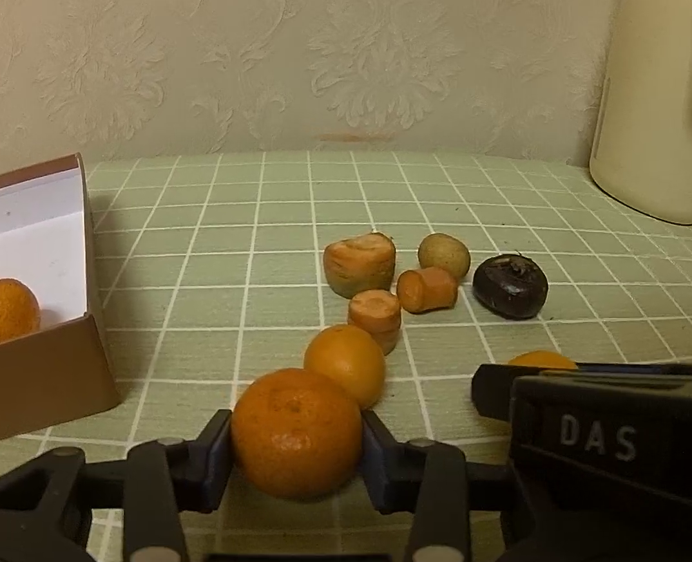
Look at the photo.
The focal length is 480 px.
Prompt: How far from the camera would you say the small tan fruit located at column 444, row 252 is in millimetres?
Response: around 243 millimeters

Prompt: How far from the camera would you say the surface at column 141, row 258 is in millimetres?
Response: around 269 millimeters

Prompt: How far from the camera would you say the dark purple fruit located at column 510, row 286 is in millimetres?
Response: around 231 millimeters

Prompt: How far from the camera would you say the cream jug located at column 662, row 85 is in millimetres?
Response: around 312 millimeters

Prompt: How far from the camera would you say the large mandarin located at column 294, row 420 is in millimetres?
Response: around 127 millimeters

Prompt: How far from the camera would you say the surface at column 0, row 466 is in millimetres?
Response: around 140 millimeters

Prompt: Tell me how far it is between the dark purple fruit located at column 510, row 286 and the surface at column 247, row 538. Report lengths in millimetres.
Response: around 168 millimeters

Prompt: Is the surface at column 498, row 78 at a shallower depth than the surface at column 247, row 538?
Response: no

